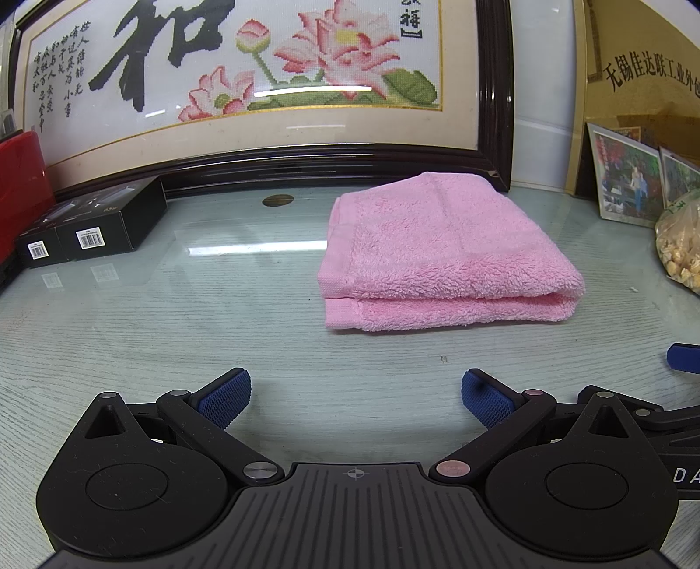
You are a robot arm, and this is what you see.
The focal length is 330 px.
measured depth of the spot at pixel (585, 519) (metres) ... 0.04
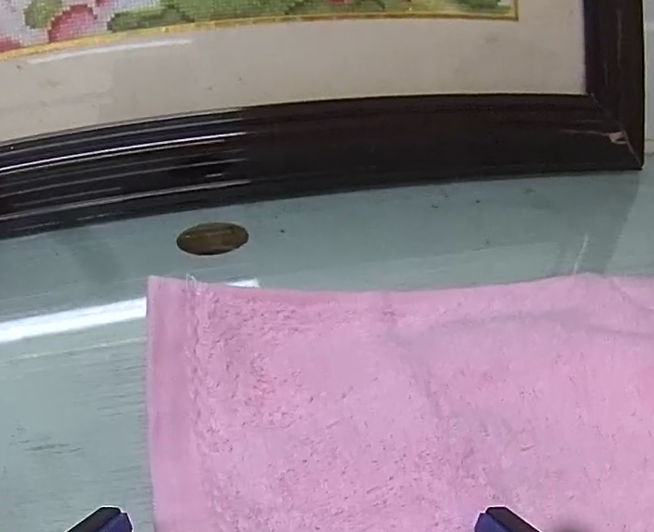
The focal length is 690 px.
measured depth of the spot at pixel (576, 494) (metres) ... 0.16
